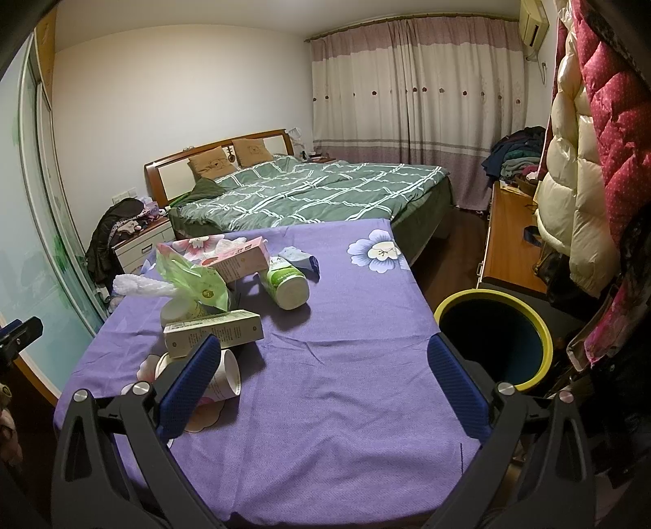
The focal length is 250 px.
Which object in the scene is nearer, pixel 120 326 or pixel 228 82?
pixel 120 326

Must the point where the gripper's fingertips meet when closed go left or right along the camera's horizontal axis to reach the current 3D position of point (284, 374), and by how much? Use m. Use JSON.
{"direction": "left", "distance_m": 0.046}

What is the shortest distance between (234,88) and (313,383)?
124.99 inches

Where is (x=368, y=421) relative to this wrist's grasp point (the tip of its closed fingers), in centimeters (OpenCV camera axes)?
(4.4, 11.6, 8.0)

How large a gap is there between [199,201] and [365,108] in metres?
2.436

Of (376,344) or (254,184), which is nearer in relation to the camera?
(376,344)

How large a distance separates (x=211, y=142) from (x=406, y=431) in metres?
2.928

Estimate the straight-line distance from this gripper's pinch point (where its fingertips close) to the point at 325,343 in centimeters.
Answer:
18.9

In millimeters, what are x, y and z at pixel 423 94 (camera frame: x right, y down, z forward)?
(1204, -2048, 2293)

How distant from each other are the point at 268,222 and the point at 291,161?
177.9 centimetres

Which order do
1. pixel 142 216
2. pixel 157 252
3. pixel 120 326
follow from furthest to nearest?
pixel 142 216 → pixel 120 326 → pixel 157 252

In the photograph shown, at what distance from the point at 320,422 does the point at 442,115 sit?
316.1 centimetres

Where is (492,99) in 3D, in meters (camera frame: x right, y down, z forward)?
(1.882, -1.840, 1.817)

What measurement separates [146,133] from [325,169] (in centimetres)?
185.8

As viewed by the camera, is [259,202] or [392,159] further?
[392,159]

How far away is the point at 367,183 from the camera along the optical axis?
5.375 ft

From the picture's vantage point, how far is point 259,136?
2725 millimetres

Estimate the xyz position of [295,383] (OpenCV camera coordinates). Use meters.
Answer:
(-0.031, 0.132, 0.258)

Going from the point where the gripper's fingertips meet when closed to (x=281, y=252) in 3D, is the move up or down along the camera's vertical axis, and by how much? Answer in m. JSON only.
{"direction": "up", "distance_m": 0.066}

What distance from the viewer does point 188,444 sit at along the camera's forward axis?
0.187m

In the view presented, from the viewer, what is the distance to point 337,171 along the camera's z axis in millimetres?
2146

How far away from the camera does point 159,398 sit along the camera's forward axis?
0.205 ft

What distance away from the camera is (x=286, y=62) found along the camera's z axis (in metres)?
2.624

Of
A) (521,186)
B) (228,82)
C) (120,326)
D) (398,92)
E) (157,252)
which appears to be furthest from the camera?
(398,92)

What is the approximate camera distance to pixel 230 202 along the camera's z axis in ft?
5.399

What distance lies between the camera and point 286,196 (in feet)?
5.008

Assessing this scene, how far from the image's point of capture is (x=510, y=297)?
0.383 meters
